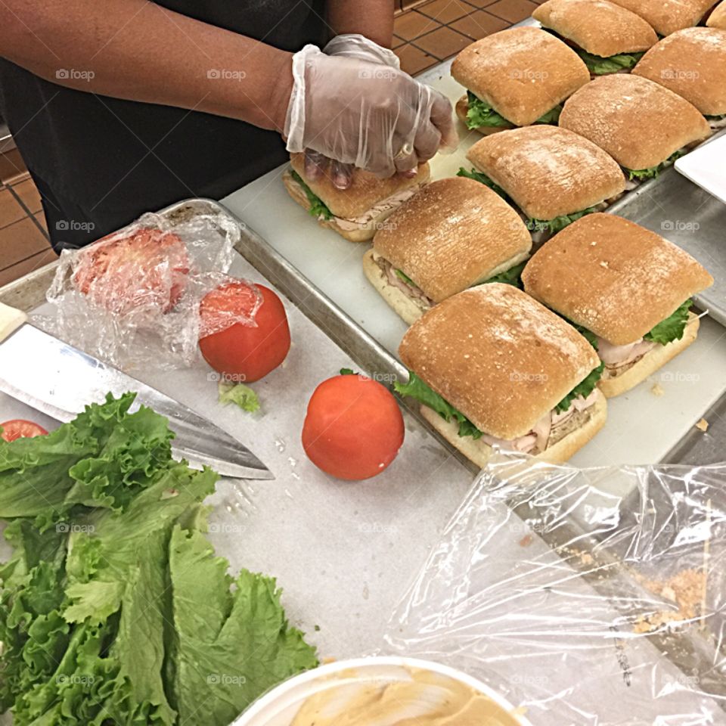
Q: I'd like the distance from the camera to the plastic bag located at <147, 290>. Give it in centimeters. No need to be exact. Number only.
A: 75
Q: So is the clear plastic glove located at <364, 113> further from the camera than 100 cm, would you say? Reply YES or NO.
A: NO.
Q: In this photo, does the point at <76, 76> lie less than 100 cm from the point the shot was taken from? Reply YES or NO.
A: YES.
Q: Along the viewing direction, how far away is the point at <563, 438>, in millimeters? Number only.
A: 732
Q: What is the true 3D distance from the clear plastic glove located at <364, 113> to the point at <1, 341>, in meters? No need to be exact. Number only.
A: 0.31
